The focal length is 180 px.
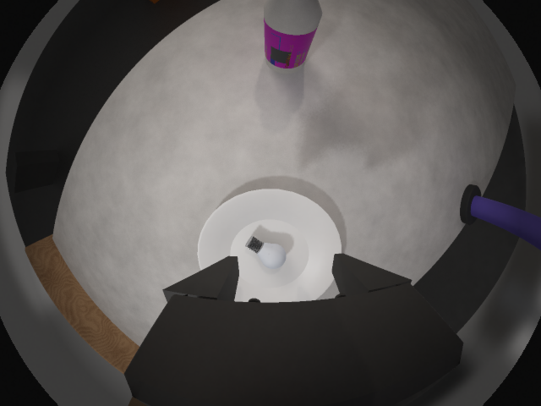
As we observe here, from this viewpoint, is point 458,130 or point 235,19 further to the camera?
point 458,130

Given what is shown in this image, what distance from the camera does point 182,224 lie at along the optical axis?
0.23 meters

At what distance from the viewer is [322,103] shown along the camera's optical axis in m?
0.20

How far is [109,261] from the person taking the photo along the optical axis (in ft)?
0.82

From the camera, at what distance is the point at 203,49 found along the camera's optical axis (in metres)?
0.18

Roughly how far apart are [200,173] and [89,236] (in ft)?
1.00

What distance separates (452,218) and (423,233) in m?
0.10

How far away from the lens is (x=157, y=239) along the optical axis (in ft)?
0.79

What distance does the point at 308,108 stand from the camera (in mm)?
205

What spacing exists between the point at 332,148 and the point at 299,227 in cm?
11.1

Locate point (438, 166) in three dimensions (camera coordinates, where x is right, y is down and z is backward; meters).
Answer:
(0.295, -0.065, -0.220)

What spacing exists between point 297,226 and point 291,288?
9.8cm

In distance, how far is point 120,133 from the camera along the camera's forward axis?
0.20 m

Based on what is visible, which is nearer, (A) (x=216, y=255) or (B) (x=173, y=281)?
(A) (x=216, y=255)

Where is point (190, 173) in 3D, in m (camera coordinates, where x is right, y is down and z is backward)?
(-0.104, -0.038, -0.220)

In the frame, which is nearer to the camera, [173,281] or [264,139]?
[264,139]

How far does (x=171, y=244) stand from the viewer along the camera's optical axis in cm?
24.1
